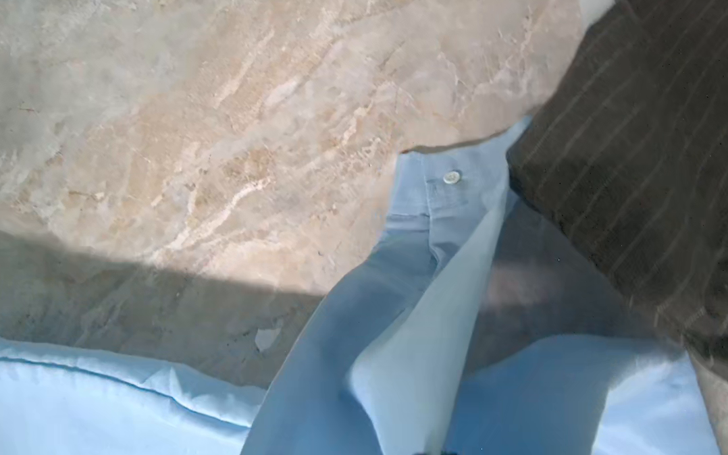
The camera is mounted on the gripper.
how far between the point at [413, 65] and the point at [194, 134]
A. 371 millimetres
B. 189 millimetres
B
How much distance lies between the point at [175, 182] and the point at [290, 109], point to point?
A. 62 millimetres
B. 35 millimetres
C. 108 millimetres
D. 190 millimetres
C
distance camera the point at [194, 134]
A. 398 millimetres
B. 194 millimetres
C. 1674 millimetres
D. 817 millimetres
A
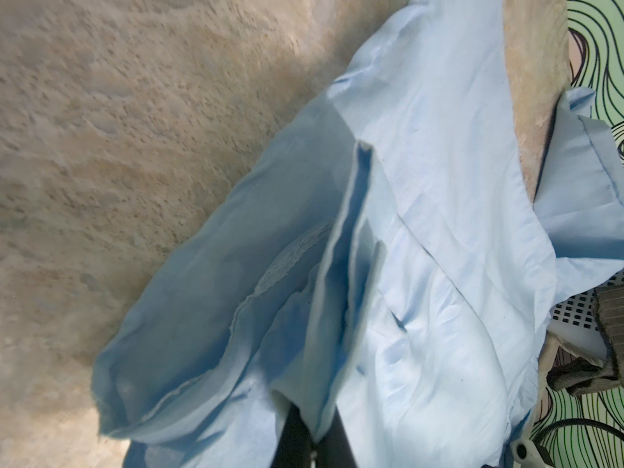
how far between the point at [51, 121] and the point at [430, 211]
A. 245 millimetres
B. 353 millimetres
C. 170 millimetres
C
How much distance lies between the point at [50, 282] and the point at [69, 190], point to point?
A. 45 millimetres
B. 11 millimetres
C. 28 millimetres
D. 17 millimetres
C
distance camera the point at [430, 211]
A. 624 millimetres
B. 158 millimetres
C. 250 millimetres
D. 395 millimetres
B
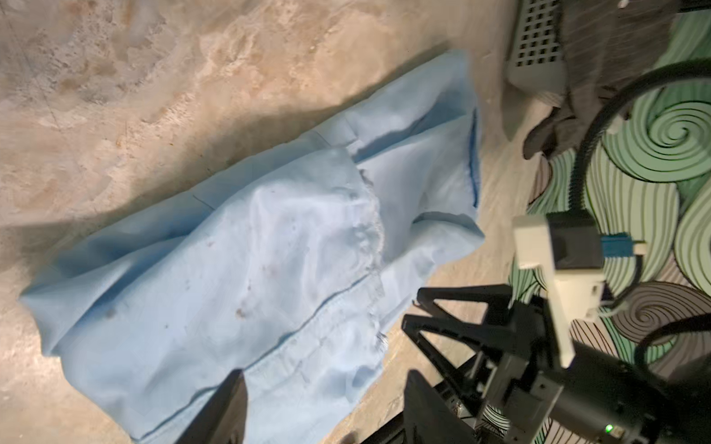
how far between the point at [404, 371] and the point at [178, 191]
A. 740 millimetres
B. 408 millimetres
B
How much distance lies between the point at [646, 416] and the point at [548, 138], point to point?
A. 493 millimetres
B. 333 millimetres
B
distance camera the point at [404, 371]
A. 464 millimetres
B. 265 millimetres
A
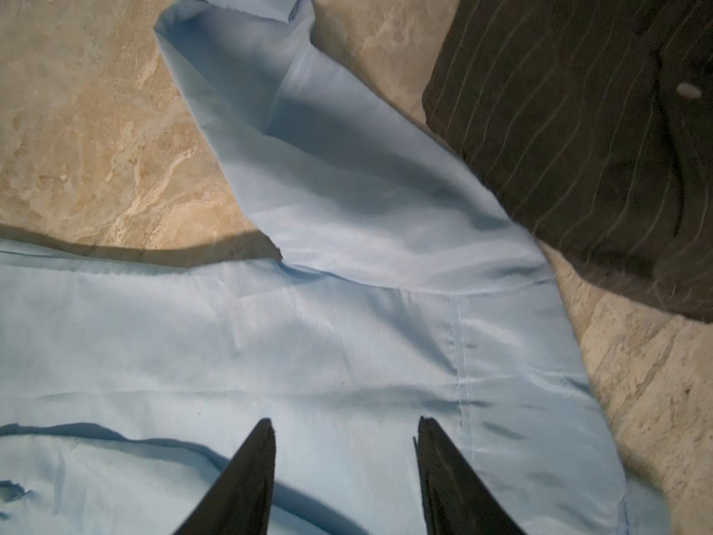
how far between the point at [578, 476] and the point at [137, 207]
A. 217 millimetres
B. 429 millimetres
B
How much distance lies between the point at [109, 516] and the point at [289, 316], point to point?
A. 249 millimetres
B. 396 millimetres
A
distance camera the point at [137, 207]
A. 683 millimetres
B. 437 millimetres
C. 279 millimetres
D. 1067 millimetres
C
